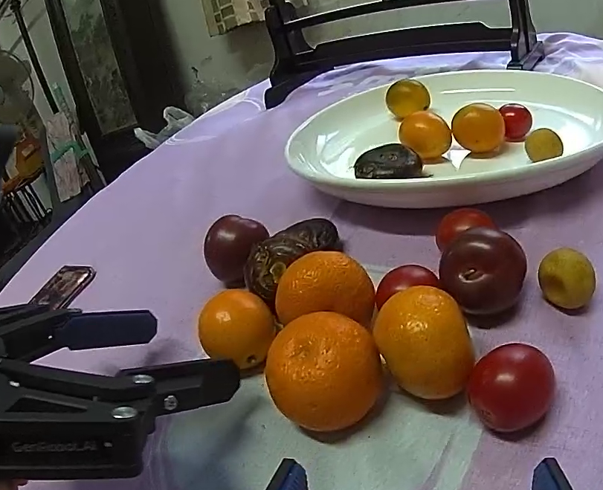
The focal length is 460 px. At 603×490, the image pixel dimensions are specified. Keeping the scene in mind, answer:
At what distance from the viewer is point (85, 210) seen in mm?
544

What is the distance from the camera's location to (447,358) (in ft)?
0.47

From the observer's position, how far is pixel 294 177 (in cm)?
39.0

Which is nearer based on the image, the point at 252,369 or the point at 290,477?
the point at 290,477

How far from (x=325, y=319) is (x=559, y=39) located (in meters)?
0.59

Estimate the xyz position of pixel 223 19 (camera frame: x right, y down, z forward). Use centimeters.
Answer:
(-25.4, -64.4, 118.8)

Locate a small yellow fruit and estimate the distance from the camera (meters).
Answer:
[564,278], 0.168 meters

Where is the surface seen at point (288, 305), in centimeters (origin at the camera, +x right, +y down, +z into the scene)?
(-0.6, 2.6, 19.9)

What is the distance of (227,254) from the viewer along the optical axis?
27.1 cm

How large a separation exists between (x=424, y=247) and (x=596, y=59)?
397 millimetres

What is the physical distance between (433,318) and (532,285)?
7.7 centimetres

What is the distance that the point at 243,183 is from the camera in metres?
0.42

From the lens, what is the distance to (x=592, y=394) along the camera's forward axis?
0.14 metres

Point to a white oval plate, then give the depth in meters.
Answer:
(455, 190), 0.231 meters

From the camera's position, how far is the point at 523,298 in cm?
19.0

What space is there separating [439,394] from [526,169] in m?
0.13

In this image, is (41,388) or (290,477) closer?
(290,477)

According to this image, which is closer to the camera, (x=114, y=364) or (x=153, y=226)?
(x=114, y=364)

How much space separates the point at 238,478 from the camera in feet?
0.55
